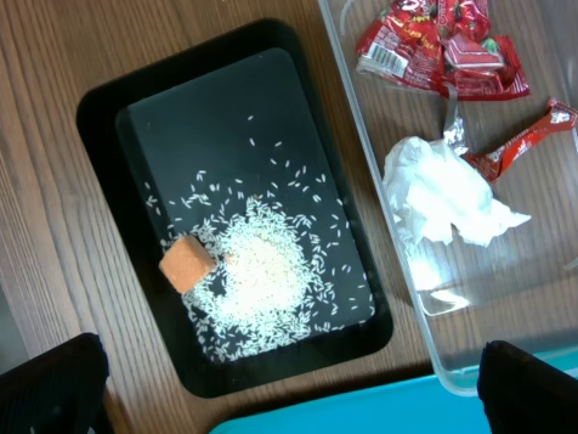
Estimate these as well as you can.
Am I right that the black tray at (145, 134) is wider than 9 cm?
yep
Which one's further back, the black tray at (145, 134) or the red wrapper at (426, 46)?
black tray
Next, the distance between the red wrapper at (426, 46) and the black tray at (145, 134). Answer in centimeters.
24.1
